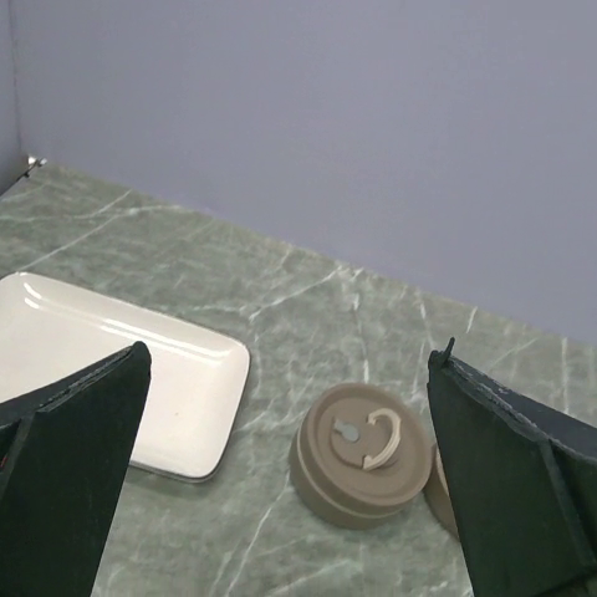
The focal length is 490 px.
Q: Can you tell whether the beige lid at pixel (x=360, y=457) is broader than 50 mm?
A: Yes
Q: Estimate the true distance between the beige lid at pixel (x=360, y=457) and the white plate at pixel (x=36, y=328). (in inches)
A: Best guess: 12.3 in.
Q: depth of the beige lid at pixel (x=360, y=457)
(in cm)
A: Approximately 40.5 cm.
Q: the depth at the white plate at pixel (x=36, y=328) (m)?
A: 0.441 m, roughly.
